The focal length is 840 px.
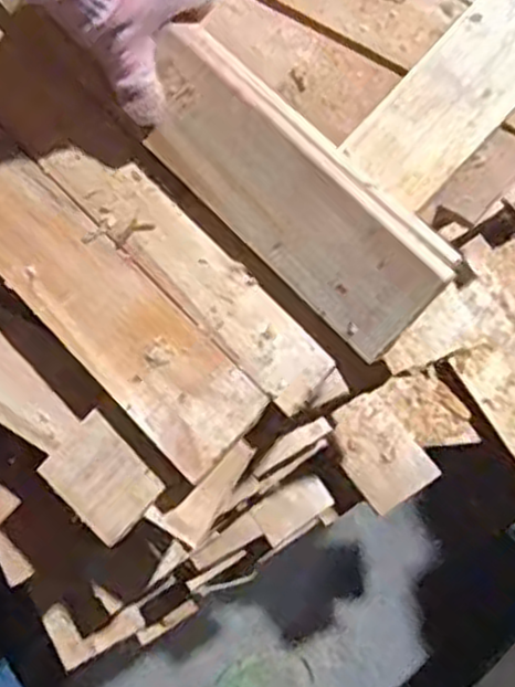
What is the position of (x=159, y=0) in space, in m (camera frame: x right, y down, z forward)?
(-0.060, -0.211, 0.505)

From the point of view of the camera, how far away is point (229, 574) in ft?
2.867

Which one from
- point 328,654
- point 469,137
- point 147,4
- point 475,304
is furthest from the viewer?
point 328,654

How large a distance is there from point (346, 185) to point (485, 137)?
0.135 metres

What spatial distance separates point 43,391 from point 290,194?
223 mm

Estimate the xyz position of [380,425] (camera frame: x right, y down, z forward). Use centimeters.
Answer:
(11.8, 7.8, 81.7)

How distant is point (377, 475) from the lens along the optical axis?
0.804 meters

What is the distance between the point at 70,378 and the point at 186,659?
86.3 centimetres

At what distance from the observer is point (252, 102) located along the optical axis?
0.514m

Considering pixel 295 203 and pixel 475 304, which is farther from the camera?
pixel 475 304

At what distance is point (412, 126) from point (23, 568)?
1.424 ft

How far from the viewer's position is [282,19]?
62.7 cm

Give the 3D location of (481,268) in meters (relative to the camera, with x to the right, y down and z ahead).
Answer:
(0.235, -0.079, 0.892)

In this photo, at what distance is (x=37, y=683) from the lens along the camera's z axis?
50.95 inches

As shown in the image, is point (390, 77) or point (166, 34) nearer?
point (166, 34)

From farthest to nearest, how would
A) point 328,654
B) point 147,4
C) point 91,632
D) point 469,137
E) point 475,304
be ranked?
point 328,654
point 475,304
point 91,632
point 469,137
point 147,4

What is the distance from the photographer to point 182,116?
53.6cm

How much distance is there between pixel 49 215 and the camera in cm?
57.4

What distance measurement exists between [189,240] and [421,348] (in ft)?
0.656

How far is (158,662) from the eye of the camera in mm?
1301

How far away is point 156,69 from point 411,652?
1.081 meters

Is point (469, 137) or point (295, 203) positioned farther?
point (469, 137)

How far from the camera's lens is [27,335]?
58.8 cm
